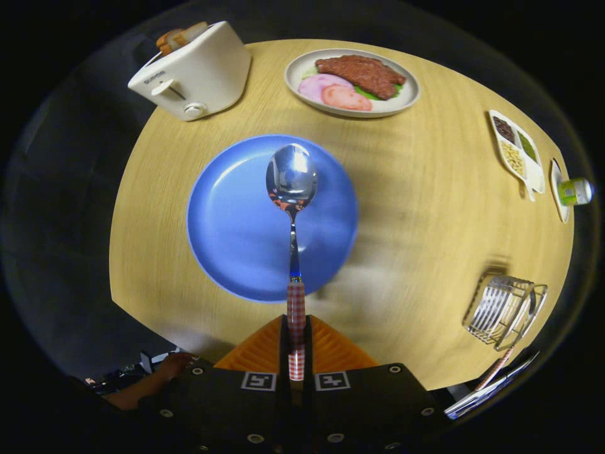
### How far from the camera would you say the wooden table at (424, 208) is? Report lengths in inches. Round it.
9 in or so.

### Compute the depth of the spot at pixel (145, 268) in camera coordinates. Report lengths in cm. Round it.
I'd say 27 cm.

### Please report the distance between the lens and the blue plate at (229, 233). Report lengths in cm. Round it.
Around 24 cm.

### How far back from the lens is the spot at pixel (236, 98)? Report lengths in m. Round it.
0.25 m from the camera.

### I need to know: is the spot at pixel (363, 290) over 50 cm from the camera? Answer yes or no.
No

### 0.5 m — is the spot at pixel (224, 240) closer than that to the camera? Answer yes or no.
Yes

